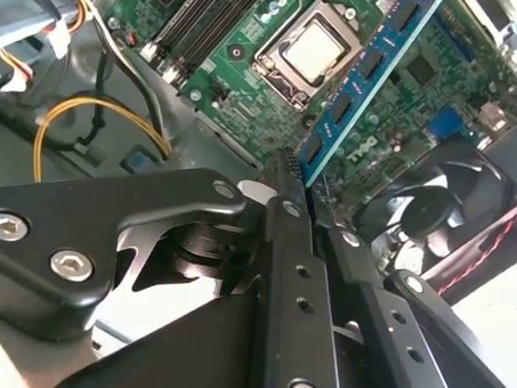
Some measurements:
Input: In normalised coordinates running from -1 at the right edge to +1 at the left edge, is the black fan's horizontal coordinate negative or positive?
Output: negative
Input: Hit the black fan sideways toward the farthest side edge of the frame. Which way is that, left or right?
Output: left
